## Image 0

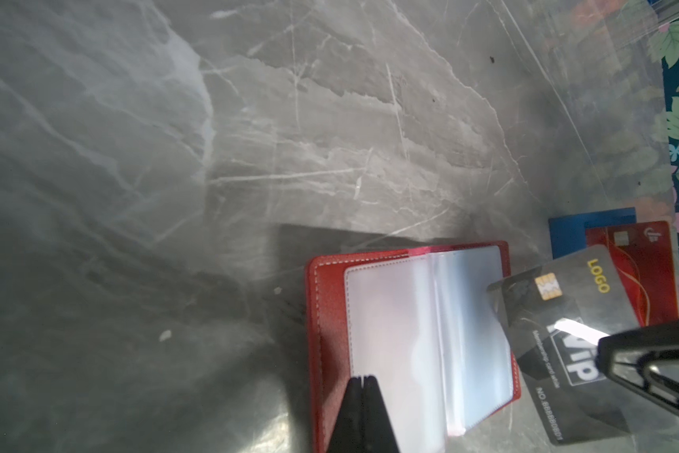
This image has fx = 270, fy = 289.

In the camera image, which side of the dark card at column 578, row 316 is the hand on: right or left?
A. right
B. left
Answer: B
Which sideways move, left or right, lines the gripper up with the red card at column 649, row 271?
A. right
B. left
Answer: A
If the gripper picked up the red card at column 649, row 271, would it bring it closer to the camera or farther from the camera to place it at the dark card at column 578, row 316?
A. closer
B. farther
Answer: A
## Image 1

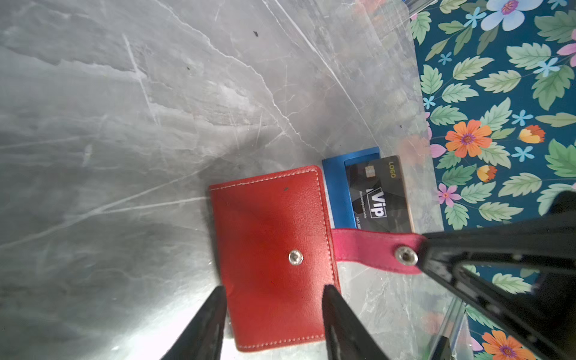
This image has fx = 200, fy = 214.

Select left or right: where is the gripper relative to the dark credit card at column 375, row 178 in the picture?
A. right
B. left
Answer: B
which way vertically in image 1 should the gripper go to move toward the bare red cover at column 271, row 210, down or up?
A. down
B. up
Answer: B
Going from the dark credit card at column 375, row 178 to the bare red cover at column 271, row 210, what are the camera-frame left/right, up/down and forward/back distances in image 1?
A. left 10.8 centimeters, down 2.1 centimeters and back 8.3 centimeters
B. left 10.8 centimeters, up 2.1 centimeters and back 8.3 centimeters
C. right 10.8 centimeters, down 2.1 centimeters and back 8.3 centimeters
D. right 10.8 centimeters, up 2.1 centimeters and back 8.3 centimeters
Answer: A
